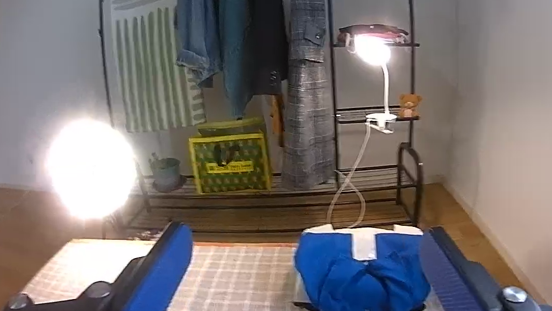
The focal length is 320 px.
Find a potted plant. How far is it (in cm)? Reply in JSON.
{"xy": [166, 173], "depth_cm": 144.1}
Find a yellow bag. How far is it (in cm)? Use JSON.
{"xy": [230, 163], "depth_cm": 136.7}
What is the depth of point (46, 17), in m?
1.479
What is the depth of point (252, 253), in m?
0.837
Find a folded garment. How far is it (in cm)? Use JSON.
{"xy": [365, 286], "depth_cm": 60.8}
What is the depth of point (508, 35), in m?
1.157
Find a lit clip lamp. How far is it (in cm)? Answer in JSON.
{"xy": [373, 49], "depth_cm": 118.0}
